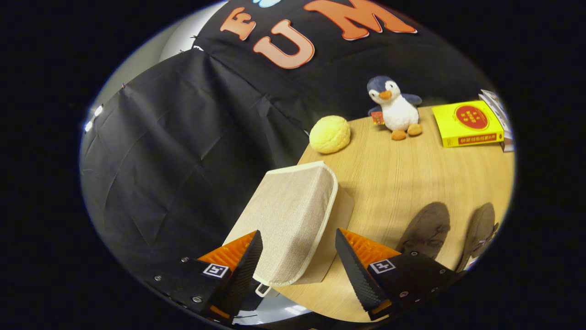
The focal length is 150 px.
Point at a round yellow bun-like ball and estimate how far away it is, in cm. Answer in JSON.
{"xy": [330, 131], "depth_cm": 50.4}
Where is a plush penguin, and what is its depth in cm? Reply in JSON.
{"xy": [399, 111], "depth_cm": 34.2}
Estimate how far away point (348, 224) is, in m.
0.333
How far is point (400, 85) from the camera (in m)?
0.403
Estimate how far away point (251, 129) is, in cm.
87.8
